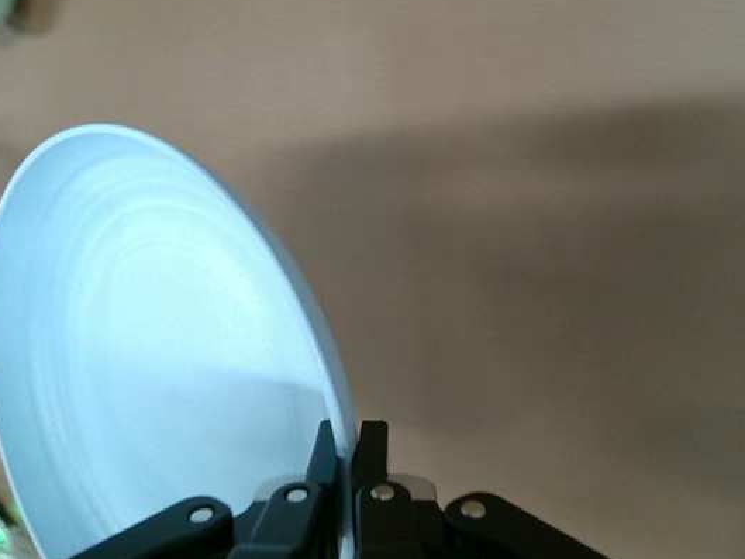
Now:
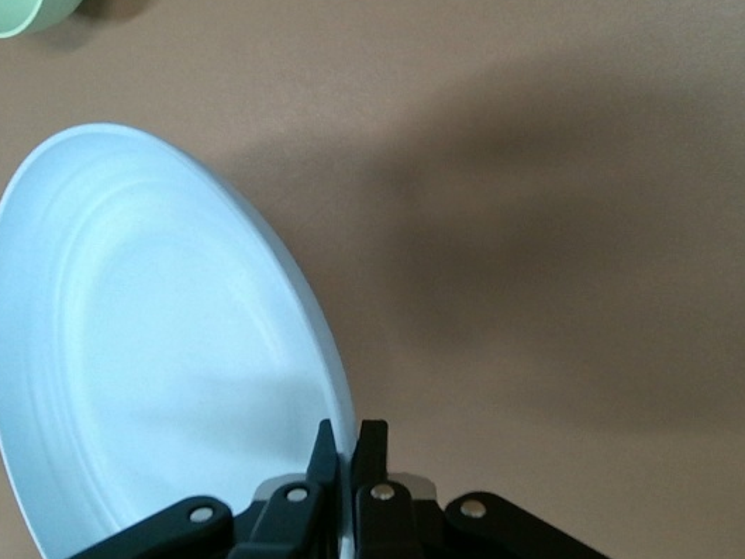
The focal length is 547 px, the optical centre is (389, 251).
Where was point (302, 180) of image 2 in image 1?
hidden
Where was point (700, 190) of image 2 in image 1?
[329, 221]
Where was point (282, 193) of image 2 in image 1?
hidden
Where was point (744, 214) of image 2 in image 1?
[349, 240]
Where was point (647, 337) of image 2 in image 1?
hidden
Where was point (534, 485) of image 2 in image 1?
hidden
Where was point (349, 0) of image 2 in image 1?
[156, 57]
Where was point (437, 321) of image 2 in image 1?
hidden
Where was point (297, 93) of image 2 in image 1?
[129, 111]
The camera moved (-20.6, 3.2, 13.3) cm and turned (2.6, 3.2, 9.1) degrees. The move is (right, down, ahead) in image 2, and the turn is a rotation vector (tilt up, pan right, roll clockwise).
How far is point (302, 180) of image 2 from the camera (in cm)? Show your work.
In image 1: hidden, so can't triangulate
Estimated depth: about 33.3 cm
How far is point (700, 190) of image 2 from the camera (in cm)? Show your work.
In image 1: (329, 221)
Lens distortion: small
Corrected for the turn = (329, 221) rotated by (-2.6, -3.2, -9.1) degrees = (296, 258)
Shift in x = 296 - 700 = -404 px
Pixels from centre = 296 - 389 = -93 px
Depth = (focal length * move right - pixels from centre * move ahead) / shift = (547 * (-20.6) - (-93) * 13.3) / (-404) = (-11268.2 - (-1236.9)) / (-404) = -10031.3 / (-404) = 24.8 cm
